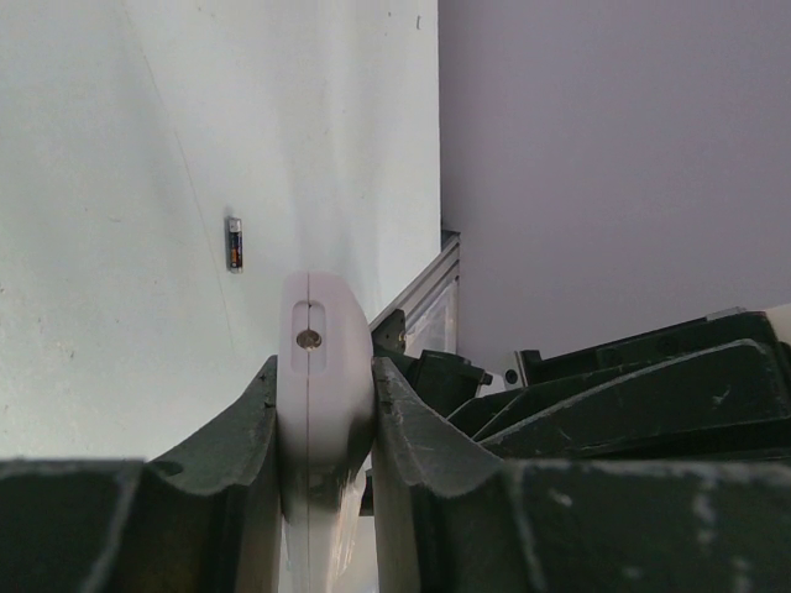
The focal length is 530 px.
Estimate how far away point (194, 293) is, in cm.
39.4
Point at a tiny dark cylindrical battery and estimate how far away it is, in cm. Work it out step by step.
Location: (235, 237)
Endpoints: (233, 217), (235, 272)
Apparent size = √((235 − 233)² + (272 − 217)²) = 55 px
Actual size ≈ 4.2 cm
Distance = focal length × actual size / apparent size = 530 × 4.2 / 55 = 40.5 cm
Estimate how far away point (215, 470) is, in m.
0.07
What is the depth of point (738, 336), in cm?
15.1
